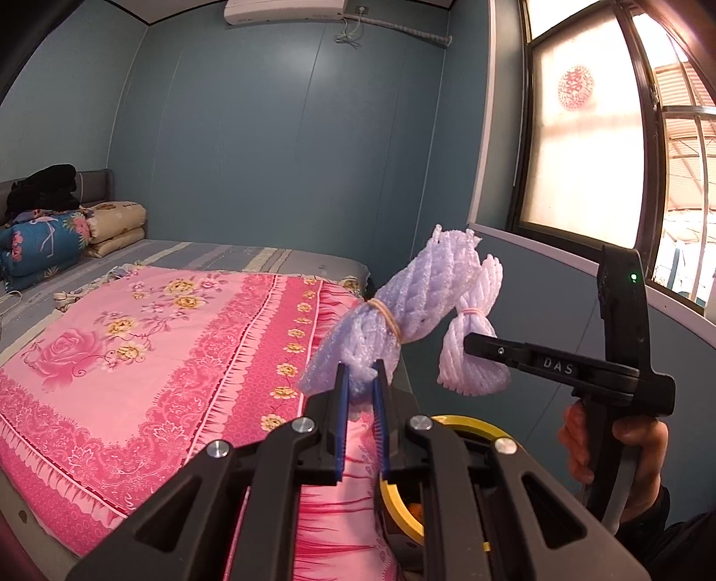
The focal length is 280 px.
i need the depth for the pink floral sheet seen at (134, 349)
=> ~22.0 inches
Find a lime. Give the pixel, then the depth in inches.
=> no lime in this image
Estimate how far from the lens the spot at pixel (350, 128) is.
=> ~60.3 inches
